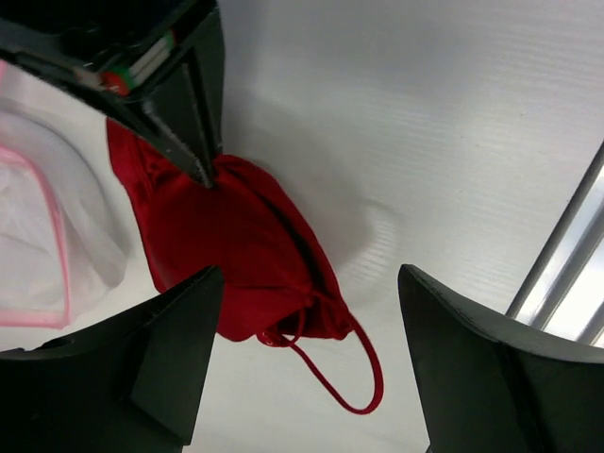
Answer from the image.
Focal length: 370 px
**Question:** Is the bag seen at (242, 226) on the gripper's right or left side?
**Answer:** Looks like left.

